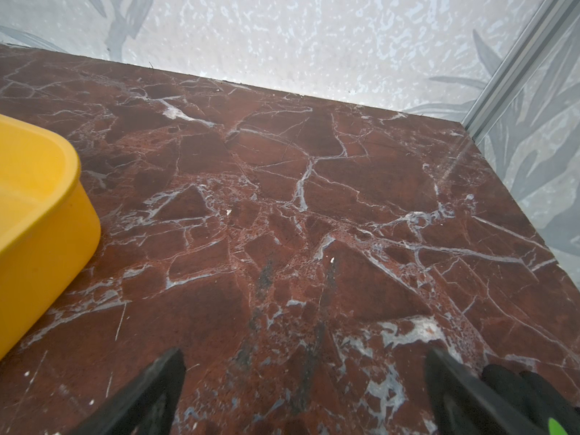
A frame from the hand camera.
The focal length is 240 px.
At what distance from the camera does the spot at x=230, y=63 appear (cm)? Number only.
39.7
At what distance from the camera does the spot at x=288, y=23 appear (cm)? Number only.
35.7
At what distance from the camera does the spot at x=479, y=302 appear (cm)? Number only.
20.4
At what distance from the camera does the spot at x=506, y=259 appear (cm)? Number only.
23.7
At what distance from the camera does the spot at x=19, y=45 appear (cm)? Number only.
39.2
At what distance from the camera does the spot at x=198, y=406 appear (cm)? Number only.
14.2
